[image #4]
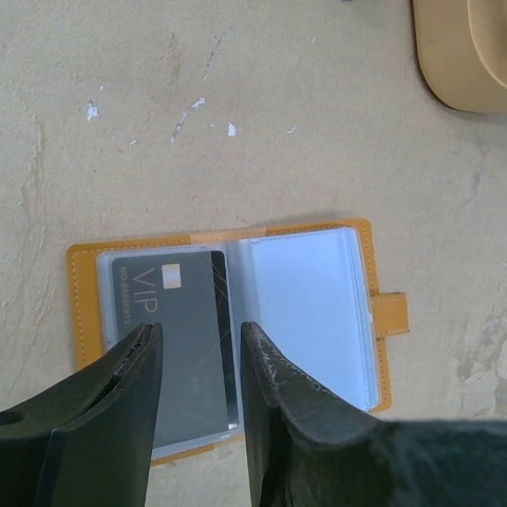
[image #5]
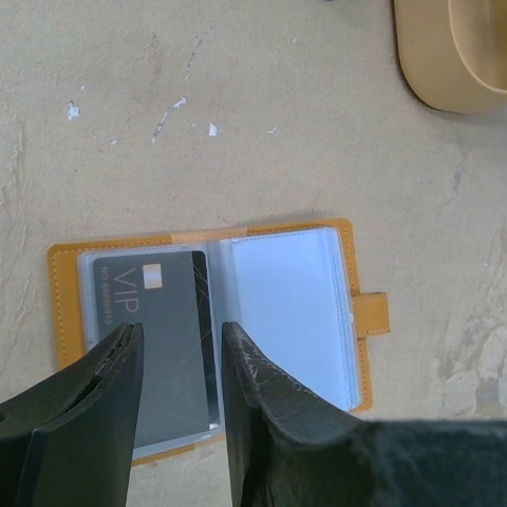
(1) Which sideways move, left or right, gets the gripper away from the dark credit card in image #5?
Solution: right
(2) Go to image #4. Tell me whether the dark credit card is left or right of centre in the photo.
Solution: left
